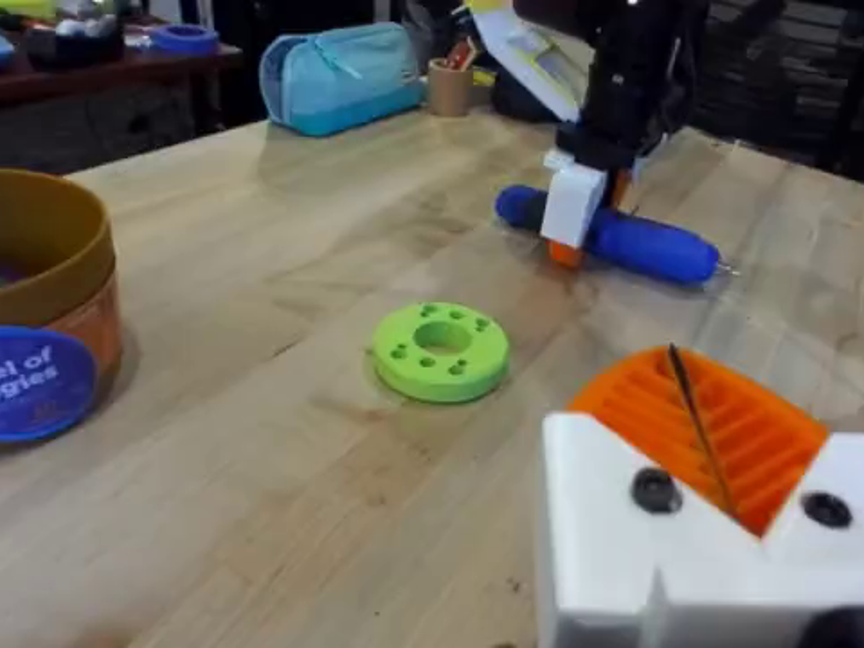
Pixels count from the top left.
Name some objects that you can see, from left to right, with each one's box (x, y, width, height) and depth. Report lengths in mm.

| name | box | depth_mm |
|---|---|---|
| blue tape roll | [149, 25, 71, 29] | 1269 |
| light blue pencil case | [259, 23, 164, 114] | 729 |
| green round disc | [371, 302, 138, 101] | 445 |
| brown cup | [428, 58, 45, 59] | 840 |

